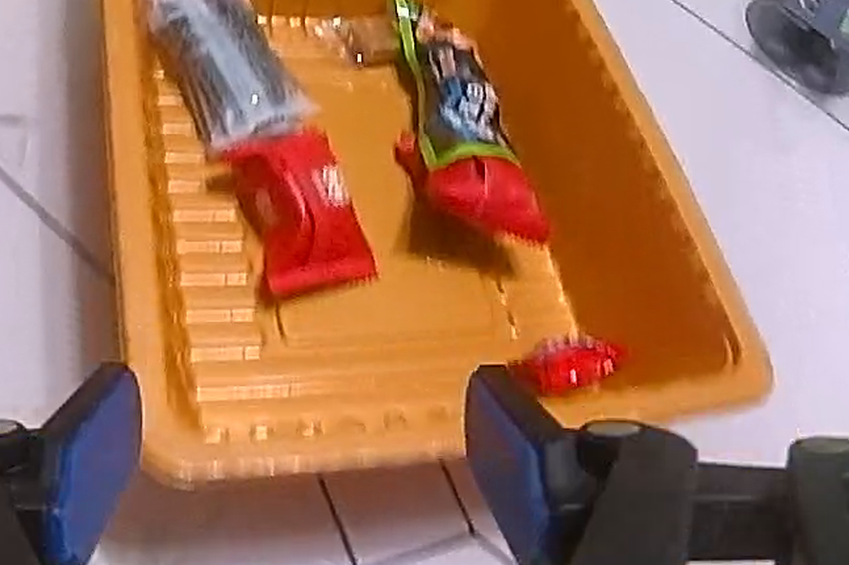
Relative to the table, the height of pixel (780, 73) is zero centimetres.
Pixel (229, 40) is three centimetres above the table.
